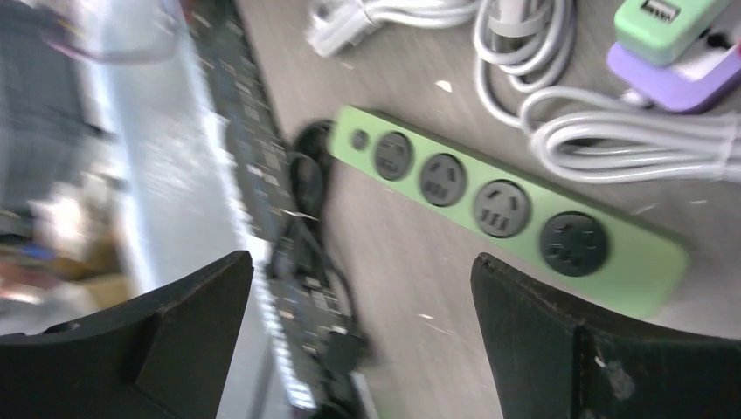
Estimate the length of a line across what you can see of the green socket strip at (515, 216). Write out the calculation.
Actual size ≈ 25.0 cm
Edge pixels: (331, 135), (675, 287)
Size in the image = √((675 - 331)² + (287 - 135)²) = 376 px
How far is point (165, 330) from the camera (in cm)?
8.7
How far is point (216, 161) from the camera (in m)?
0.528
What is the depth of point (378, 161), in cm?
29.1
